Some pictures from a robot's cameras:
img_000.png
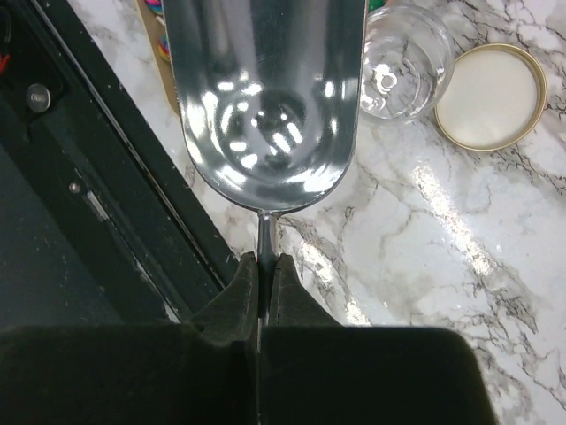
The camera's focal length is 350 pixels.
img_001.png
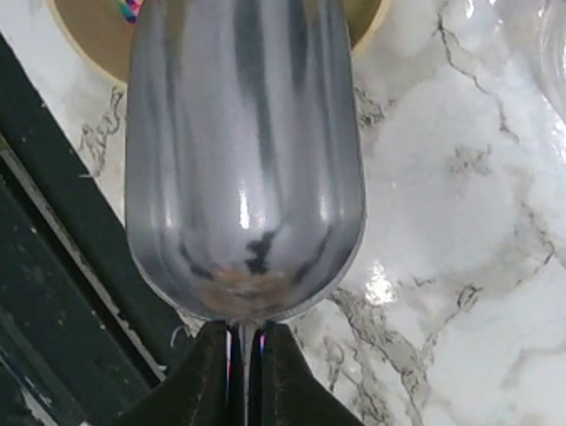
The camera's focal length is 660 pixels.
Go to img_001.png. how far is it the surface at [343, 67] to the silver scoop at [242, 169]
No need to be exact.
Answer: 31mm
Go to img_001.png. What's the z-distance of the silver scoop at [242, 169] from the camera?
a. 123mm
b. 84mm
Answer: a.
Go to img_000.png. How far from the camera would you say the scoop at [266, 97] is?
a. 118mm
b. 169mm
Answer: a.
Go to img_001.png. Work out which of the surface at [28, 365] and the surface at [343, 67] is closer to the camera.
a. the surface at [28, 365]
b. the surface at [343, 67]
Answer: b.
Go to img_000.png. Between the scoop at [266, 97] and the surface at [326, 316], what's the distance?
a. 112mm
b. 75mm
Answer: b.
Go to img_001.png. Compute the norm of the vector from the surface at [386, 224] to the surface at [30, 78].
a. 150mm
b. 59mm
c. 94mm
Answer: a.
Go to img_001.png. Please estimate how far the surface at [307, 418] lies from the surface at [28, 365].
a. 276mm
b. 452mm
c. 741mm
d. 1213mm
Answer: a.
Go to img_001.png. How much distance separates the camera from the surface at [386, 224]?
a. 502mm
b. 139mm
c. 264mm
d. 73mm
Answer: c.
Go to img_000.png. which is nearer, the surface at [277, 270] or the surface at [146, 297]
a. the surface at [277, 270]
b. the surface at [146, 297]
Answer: a.
